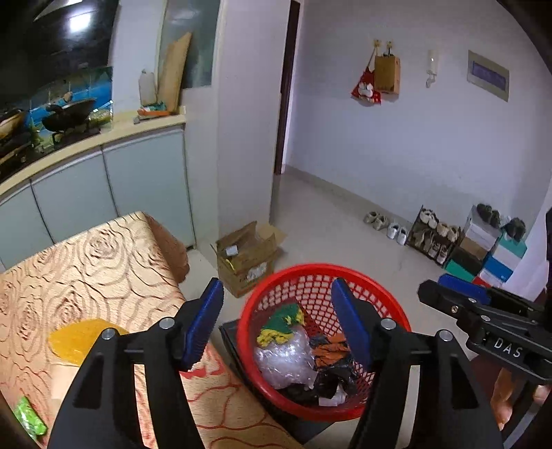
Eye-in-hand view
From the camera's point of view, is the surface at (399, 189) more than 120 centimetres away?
Yes
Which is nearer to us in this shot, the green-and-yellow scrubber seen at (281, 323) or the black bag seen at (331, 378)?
The black bag
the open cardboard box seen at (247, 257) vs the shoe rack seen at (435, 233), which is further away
The shoe rack
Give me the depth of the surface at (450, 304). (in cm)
9.9 centimetres
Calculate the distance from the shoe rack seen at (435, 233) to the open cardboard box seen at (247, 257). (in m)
1.382 metres
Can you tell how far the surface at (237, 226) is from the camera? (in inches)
39.9 inches
